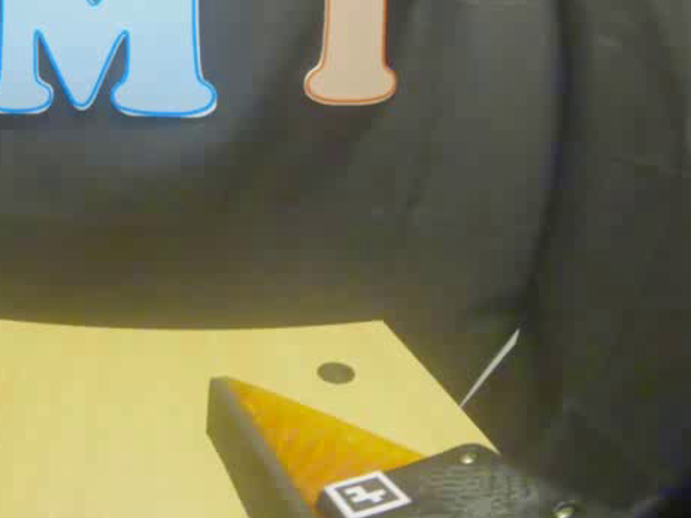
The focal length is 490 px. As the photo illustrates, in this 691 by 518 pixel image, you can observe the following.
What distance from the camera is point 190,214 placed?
65.8 cm

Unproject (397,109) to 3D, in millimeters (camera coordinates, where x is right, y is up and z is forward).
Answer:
(92, 243, 702)

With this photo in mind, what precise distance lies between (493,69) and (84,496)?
84.5 cm

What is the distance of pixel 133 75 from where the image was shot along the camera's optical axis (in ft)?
1.734

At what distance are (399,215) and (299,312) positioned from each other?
24.4 centimetres

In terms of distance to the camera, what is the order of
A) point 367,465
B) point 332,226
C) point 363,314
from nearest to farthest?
point 367,465 → point 332,226 → point 363,314

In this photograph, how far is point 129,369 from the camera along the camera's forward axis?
1.772 feet

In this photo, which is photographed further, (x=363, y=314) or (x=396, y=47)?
(x=363, y=314)

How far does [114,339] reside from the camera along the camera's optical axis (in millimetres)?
592

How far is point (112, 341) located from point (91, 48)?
0.452 meters

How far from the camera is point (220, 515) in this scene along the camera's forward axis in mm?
374

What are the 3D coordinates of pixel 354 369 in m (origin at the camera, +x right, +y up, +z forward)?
(0.024, -0.171, 0.660)

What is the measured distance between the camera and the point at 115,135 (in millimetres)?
559

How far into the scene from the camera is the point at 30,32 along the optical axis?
17.37 inches

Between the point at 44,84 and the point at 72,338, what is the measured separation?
0.398m

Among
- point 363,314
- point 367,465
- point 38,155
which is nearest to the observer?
point 367,465

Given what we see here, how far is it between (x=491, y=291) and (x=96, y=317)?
0.763 metres

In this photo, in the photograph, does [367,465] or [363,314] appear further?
[363,314]

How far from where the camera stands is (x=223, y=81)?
0.581 metres

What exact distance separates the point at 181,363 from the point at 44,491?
0.276 metres

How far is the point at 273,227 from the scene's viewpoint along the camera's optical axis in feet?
2.362

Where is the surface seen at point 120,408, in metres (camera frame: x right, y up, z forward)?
(-0.227, -0.198, 0.472)

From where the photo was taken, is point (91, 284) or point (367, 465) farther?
point (91, 284)
